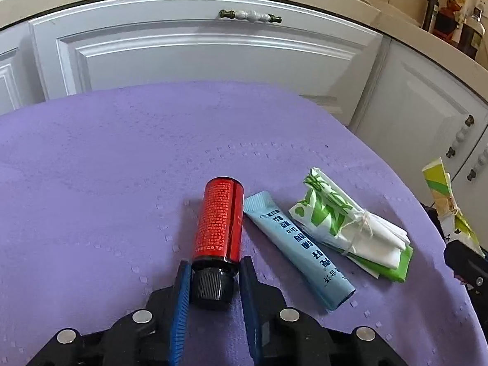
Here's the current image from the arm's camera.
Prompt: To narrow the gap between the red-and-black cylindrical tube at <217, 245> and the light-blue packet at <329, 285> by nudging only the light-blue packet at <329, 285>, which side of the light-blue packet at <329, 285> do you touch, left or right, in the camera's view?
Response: right

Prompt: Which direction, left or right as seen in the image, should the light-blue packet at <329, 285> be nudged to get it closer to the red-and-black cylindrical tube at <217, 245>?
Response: left

